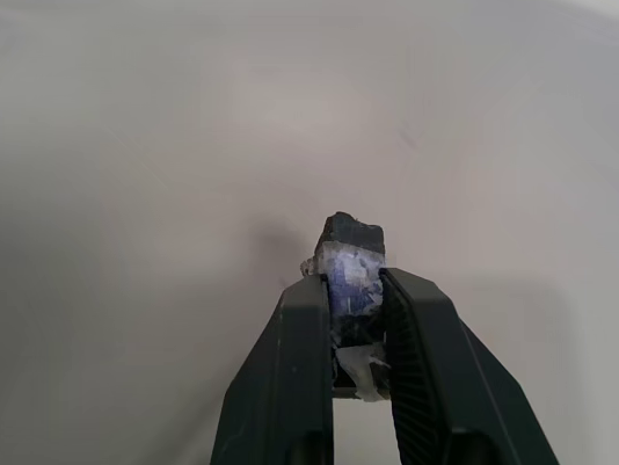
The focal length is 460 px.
Input: Depth to the point at (460, 376), please.
A: 3.6 cm
B: 6.3 cm
C: 2.1 cm
Output: B
Input: What's the range from the camera to the point at (347, 349)?
A: 4.9 cm
B: 8.6 cm
C: 26.6 cm
D: 15.1 cm
Output: B
Input: Report the point-to-point distance between the point at (460, 376) and the point at (403, 427).
A: 2.8 cm
B: 1.6 cm
Output: B
Input: For this image, determine the depth of the point at (424, 288).
A: 8.2 cm
B: 4.2 cm
Output: A
Input: What is the depth value of the point at (362, 276)?
A: 9.2 cm
B: 18.2 cm
C: 2.3 cm
D: 4.6 cm
Output: A
Input: Depth of the point at (403, 427) from the viewer?
A: 14.2 cm
B: 7.3 cm
Output: B
Input: How far away from the viewer does the point at (372, 317) sit?
A: 19.3 cm
B: 8.9 cm
Output: B
